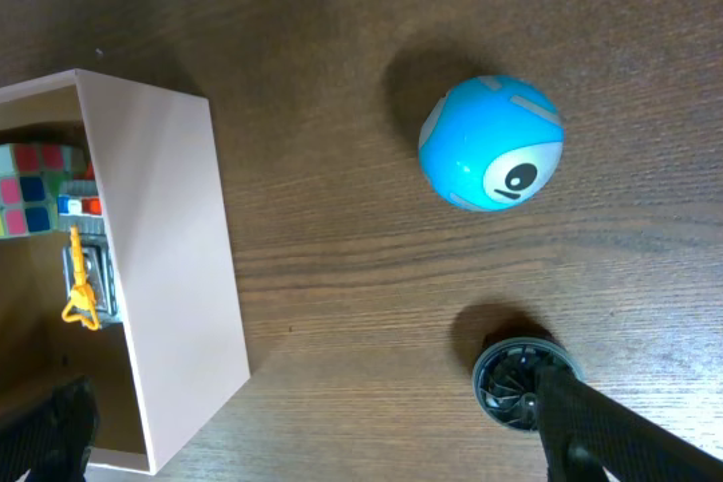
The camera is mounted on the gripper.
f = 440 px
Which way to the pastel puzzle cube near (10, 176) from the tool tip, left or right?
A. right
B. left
B.
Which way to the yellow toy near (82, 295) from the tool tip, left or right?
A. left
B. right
A.
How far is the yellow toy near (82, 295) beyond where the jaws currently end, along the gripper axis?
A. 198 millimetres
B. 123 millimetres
B.
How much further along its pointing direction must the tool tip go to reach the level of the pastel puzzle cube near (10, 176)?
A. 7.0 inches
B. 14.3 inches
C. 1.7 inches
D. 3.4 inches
A.
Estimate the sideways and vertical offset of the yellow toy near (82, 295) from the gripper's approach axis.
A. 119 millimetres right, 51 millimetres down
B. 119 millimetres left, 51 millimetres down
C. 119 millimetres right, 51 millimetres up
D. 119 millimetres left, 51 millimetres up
B.
